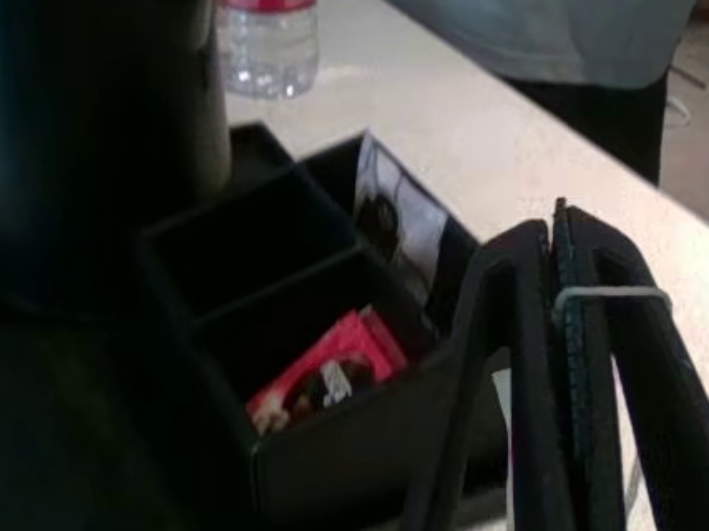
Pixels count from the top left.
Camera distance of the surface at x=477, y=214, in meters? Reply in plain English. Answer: The estimated depth of the surface at x=477, y=214 from the camera is 0.650 m.
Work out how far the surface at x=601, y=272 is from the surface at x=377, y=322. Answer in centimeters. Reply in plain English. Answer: The real-world distance between the surface at x=601, y=272 and the surface at x=377, y=322 is approximately 34.8 cm.
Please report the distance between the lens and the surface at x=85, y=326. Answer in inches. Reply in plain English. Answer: From the viewpoint of this photo, the surface at x=85, y=326 is 21.9 in away.
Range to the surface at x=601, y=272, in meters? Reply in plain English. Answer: Seen from the camera, the surface at x=601, y=272 lies at a depth of 0.115 m.
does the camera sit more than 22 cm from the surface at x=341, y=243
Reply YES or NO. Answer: YES
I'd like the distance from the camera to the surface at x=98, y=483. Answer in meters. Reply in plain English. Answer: The distance from the camera to the surface at x=98, y=483 is 0.464 m.
